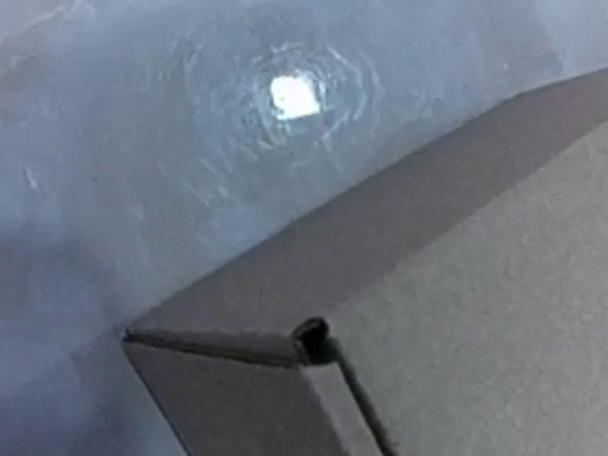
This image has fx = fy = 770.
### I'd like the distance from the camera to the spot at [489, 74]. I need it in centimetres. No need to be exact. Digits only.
18

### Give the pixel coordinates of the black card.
not visible

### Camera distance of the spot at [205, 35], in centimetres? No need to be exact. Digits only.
14

